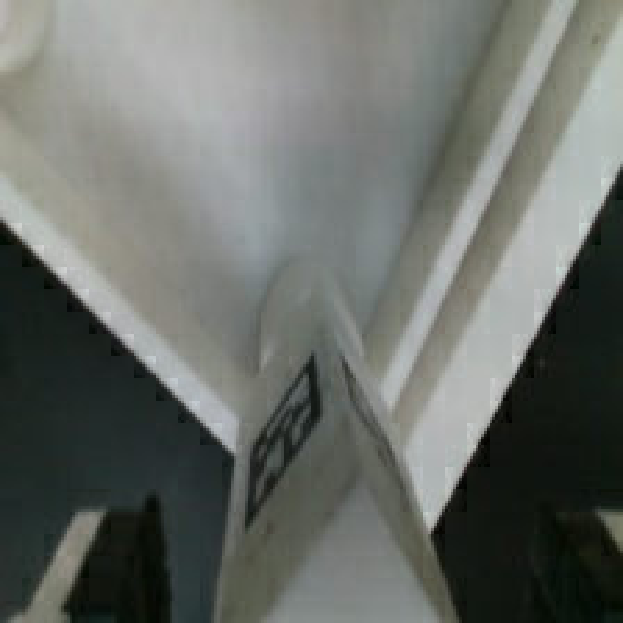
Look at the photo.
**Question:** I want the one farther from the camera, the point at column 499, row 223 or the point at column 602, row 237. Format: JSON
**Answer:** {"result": "point at column 602, row 237"}

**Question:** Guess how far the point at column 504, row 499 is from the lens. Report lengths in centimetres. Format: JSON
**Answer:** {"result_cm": 19.0}

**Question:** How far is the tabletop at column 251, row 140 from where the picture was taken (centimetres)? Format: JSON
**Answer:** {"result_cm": 15.0}

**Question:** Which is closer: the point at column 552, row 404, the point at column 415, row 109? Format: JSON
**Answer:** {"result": "point at column 415, row 109"}

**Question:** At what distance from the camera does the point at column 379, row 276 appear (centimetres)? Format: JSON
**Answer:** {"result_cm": 16.3}

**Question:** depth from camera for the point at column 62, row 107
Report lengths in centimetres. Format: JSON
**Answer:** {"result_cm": 14.0}

